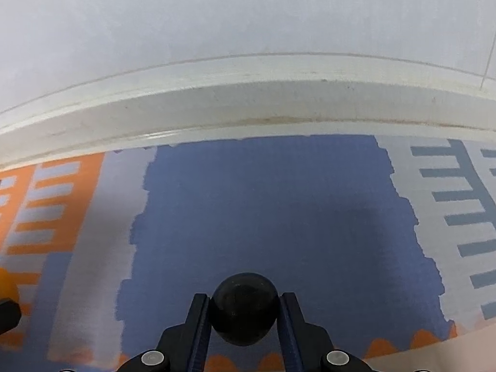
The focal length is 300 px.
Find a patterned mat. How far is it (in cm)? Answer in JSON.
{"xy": [288, 218], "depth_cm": 18.9}
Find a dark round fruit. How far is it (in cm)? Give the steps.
Position in the image: (244, 309)
Opposite edges: (215, 289), (272, 326)
Apparent size = √((272 − 215)² + (326 − 289)²) = 68 px
Physical size ≈ 2.5 cm
Distance from the camera = focal length × physical size / apparent size = 300 × 2.5 / 68 = 11.0 cm
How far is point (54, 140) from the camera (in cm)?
25.6
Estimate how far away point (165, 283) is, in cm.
16.6
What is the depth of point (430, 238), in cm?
17.1
